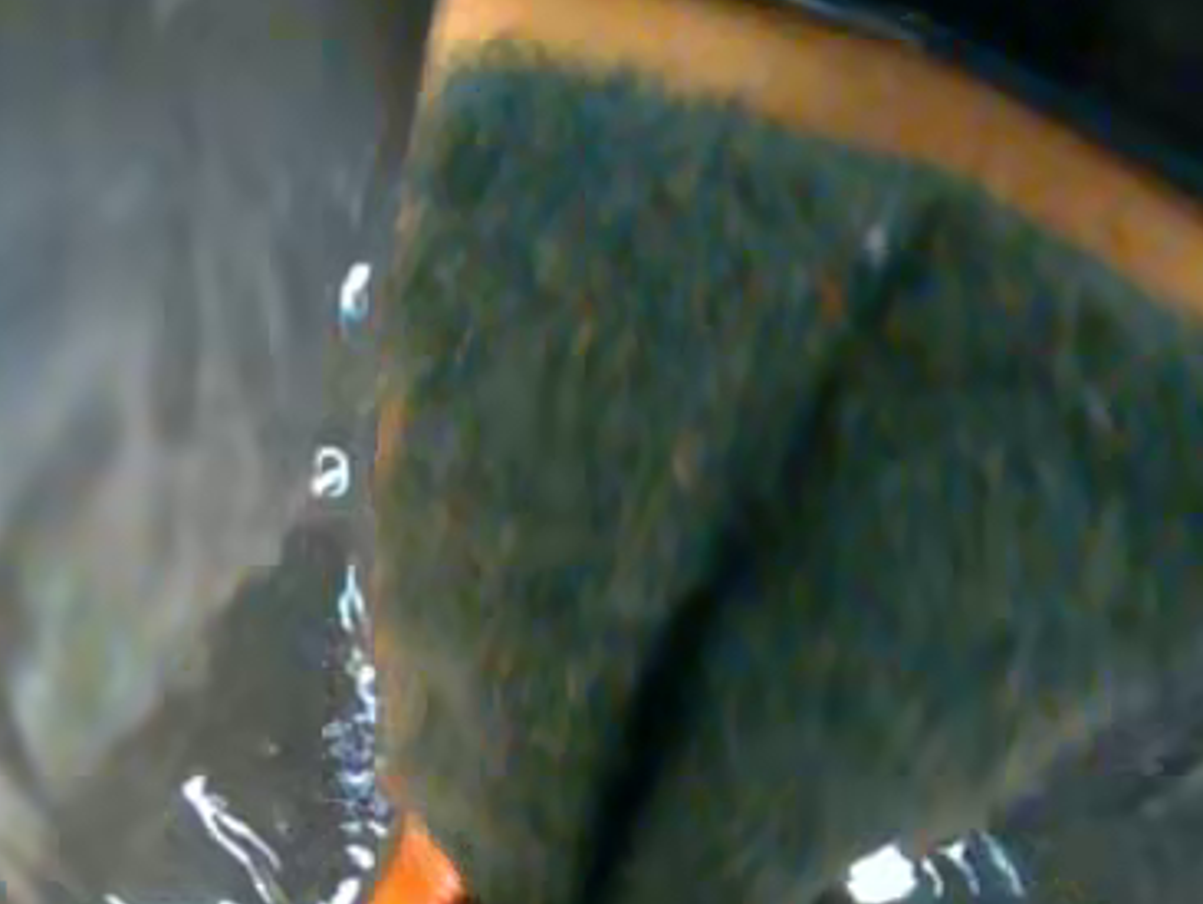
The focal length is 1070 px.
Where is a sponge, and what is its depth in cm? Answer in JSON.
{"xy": [872, 412], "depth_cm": 7.0}
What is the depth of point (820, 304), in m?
0.068
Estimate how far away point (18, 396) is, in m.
0.085
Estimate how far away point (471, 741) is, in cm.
7.8
